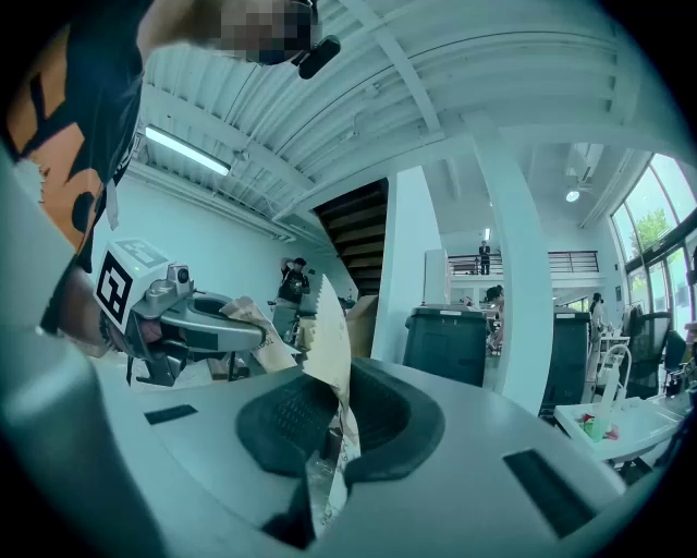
hey which is further back, the spot at pixel (438, 179) or the spot at pixel (264, 148)
(A) the spot at pixel (438, 179)
(B) the spot at pixel (264, 148)
Answer:
(A)
How far away does the spot at pixel (260, 294) sit from the point where this was shot?
(A) 0.44 m
(B) 0.85 m
(C) 1.65 m
(D) 3.18 m
Answer:
(D)
How much greater is the camera distance to the spot at pixel (351, 201) than to the spot at pixel (476, 322)?
(A) 1.27 m
(B) 0.61 m
Answer:
(A)
